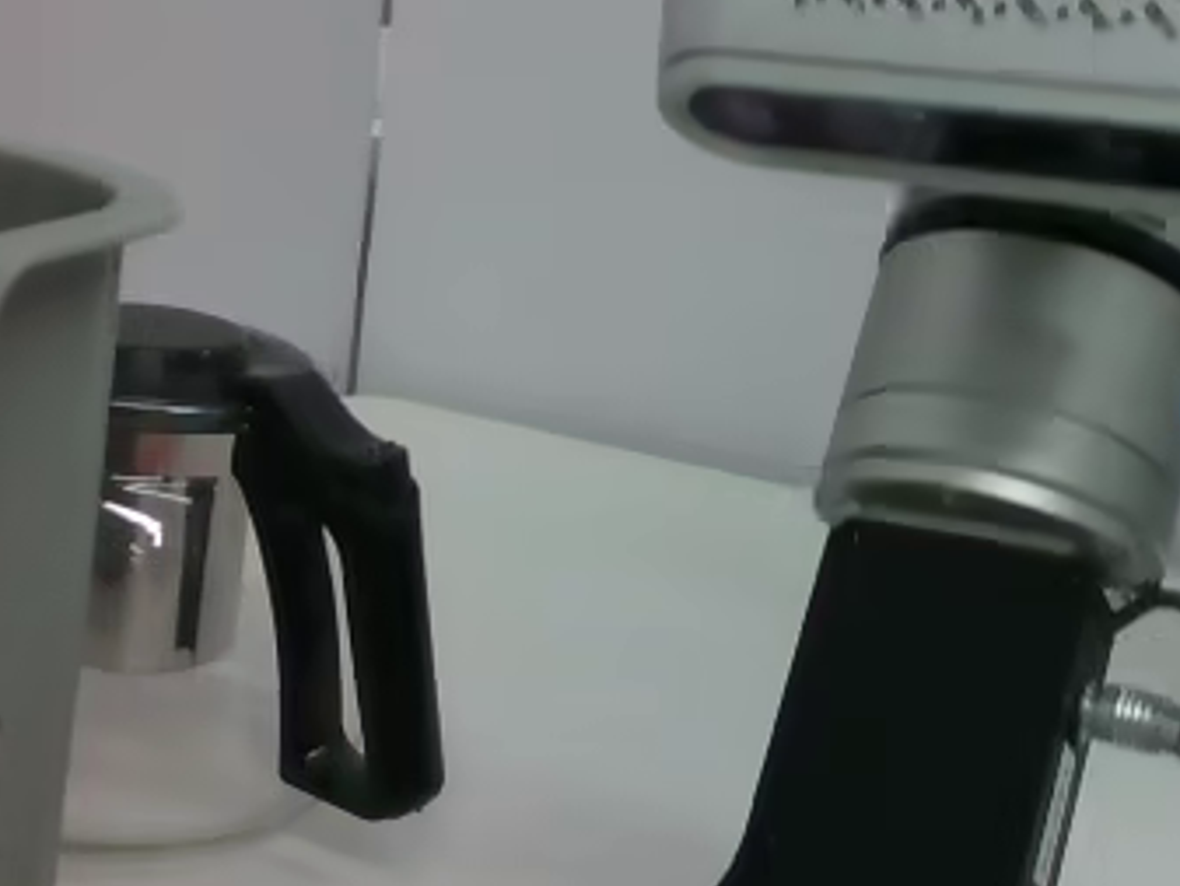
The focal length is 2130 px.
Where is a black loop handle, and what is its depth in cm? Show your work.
Location: (320, 478)
Edge pixels: (308, 362), (377, 819)
Size in the image = sqrt((377 - 308)**2 + (819 - 362)**2) = 462 px
Real size ~ 11.3 cm
Distance from the camera = focal length * real size / size in the image = 2130 * 11.3 / 462 = 52.1 cm
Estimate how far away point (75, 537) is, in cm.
32.3
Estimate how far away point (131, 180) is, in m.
0.339
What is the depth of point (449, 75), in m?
0.918
